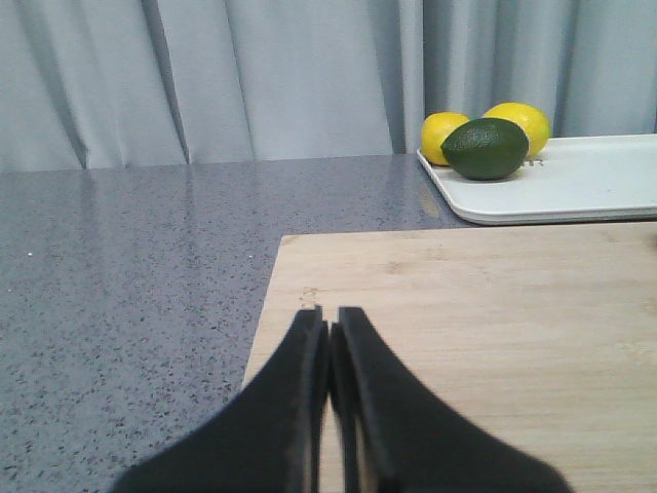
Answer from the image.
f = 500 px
Report the depth value at the surface at (54, 99). I need it in mm. -> approximately 661 millimeters
I'm trying to figure out if the surface at (157, 274) or the surface at (14, 97) is closer to the camera. Which? -> the surface at (157, 274)
What distance separates the surface at (491, 119) from the camera? I need it in mm. -> approximately 526 millimeters
Tell me whether the surface at (159, 432) is closer to the camera than the surface at (349, 224). -> yes
Give the depth of the surface at (419, 28) relative to the camera. I need it in mm. -> approximately 645 millimeters
Calculate the distance from the surface at (14, 97) to the surface at (349, 224). I need it in mm. -> approximately 496 millimeters
Quick check: how far is the surface at (491, 119) from the surface at (419, 28)? I need it in mm. -> approximately 192 millimeters
